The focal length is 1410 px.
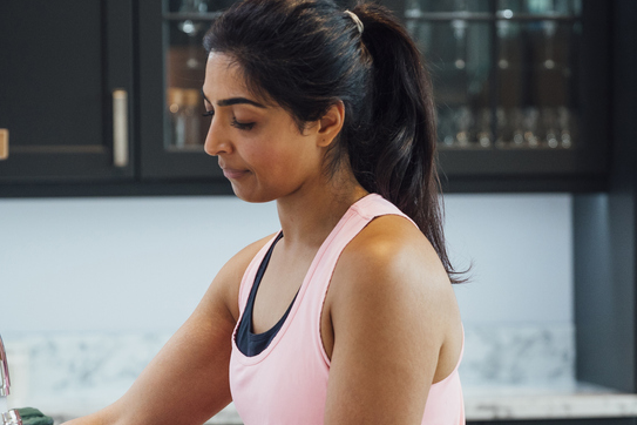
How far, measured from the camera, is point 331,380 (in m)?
1.29

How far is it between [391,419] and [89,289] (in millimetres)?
2620

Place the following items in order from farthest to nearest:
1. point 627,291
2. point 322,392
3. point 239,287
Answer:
1. point 627,291
2. point 239,287
3. point 322,392

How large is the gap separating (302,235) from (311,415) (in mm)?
206

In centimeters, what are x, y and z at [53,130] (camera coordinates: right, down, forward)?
(-63, -19, 340)

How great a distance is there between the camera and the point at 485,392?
3.56m

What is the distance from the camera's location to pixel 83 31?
11.2 feet

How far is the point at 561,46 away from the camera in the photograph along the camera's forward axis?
11.9ft

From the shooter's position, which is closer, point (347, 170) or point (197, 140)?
point (347, 170)

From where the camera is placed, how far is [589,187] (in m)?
3.60

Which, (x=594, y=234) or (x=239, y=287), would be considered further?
(x=594, y=234)

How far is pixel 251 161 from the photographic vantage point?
142cm

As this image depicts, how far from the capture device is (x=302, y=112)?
4.65 feet

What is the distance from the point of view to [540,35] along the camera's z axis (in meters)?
3.62

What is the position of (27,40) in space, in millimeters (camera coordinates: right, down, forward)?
(-690, -406, 3388)

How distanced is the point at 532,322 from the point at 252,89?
267 centimetres

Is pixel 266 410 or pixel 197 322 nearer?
pixel 266 410

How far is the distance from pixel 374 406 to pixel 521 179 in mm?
2396

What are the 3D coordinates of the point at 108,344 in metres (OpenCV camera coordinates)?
(-0.56, 0.35, 3.73)

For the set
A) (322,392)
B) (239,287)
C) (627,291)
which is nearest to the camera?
(322,392)

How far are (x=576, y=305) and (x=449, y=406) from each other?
8.42 feet

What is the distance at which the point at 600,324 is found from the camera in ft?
12.1

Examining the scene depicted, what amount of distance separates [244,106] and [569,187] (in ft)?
7.57
